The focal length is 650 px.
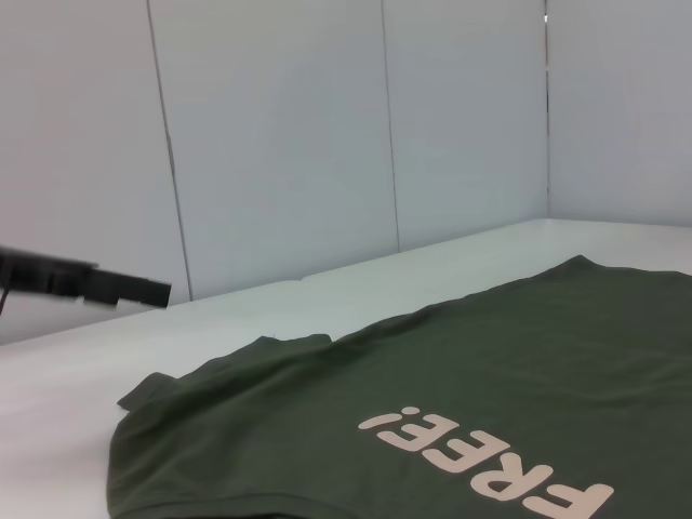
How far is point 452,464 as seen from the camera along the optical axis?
0.400 m

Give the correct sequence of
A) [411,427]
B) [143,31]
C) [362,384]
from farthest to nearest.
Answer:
[143,31] → [362,384] → [411,427]

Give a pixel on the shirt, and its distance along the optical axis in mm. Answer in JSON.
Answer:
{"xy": [434, 400], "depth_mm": 496}

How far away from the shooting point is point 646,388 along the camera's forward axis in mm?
484

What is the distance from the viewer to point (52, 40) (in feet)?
2.553

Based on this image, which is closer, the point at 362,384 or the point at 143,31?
the point at 362,384

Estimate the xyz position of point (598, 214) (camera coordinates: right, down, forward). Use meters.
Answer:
(0.459, -0.089, 1.231)

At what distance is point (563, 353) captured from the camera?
57.1 cm

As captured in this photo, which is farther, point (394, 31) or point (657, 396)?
point (394, 31)

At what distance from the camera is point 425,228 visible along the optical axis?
3.776 feet

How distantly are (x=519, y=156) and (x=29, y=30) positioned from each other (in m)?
0.855

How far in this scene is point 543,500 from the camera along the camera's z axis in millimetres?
355

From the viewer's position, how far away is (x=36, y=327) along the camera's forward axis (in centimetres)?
80.3

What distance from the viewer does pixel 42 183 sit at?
0.792m

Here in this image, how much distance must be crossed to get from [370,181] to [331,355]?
1.726 ft

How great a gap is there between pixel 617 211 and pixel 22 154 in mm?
964

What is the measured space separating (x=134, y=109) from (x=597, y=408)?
658 millimetres

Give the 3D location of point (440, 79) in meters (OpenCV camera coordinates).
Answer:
(0.151, -0.313, 1.127)
